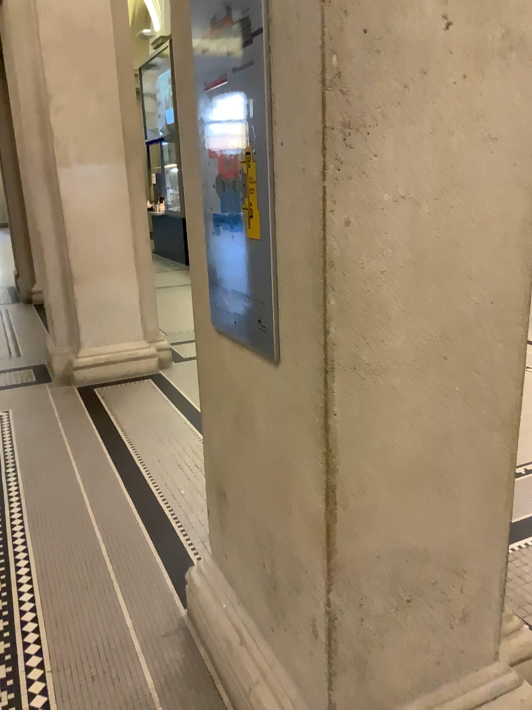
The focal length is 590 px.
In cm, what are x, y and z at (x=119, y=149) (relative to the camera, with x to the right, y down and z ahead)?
(-121, -164, 490)

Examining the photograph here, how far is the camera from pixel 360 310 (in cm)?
118

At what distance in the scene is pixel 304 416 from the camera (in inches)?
50.4

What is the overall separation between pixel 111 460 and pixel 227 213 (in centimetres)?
240

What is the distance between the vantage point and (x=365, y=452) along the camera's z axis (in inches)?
50.0

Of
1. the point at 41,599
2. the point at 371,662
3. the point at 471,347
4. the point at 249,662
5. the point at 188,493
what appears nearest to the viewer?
the point at 471,347

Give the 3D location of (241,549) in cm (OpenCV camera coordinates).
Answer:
(-7, 62, 183)

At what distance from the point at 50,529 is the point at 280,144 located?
2343 millimetres

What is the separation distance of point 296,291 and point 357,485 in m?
0.44

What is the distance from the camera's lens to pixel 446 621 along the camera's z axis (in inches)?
59.5

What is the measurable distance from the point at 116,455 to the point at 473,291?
2.77 metres

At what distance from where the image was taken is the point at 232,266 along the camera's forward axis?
4.94ft

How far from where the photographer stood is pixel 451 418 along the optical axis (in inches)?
53.5

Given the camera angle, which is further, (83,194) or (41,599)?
(83,194)

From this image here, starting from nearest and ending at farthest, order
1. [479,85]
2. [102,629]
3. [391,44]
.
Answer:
[391,44]
[479,85]
[102,629]

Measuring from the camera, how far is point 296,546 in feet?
4.70

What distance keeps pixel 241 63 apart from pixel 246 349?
2.18 ft

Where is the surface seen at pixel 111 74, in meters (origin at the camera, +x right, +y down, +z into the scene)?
(-1.21, -2.15, 4.66)

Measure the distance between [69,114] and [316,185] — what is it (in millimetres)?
4017

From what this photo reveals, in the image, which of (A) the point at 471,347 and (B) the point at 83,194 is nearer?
(A) the point at 471,347

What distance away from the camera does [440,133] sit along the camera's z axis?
1.16 metres

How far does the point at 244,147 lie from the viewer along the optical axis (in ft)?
4.44

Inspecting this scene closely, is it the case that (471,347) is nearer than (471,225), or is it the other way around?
(471,225)
